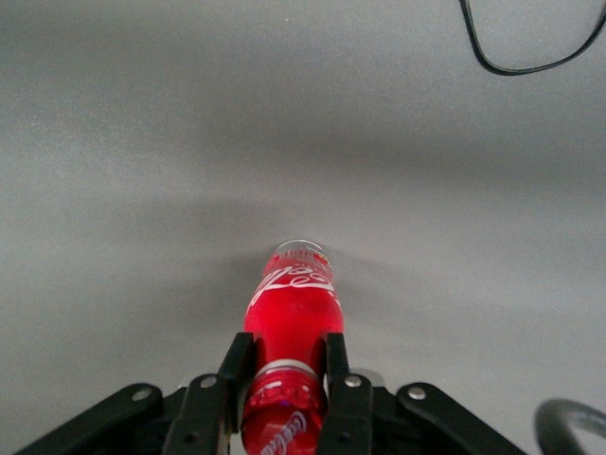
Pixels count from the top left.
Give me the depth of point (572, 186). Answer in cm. Roughly 28.0 centimeters
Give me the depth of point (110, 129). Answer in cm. Roughly 27.9 centimeters
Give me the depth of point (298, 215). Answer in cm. Roughly 28.7 centimeters
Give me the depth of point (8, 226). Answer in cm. Roughly 29.3 centimeters
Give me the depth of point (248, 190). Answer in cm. Roughly 28.5 centimeters
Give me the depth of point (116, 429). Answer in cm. Roughly 9.2 centimeters
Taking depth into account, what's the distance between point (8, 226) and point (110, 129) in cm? Roughly 11.8 centimeters
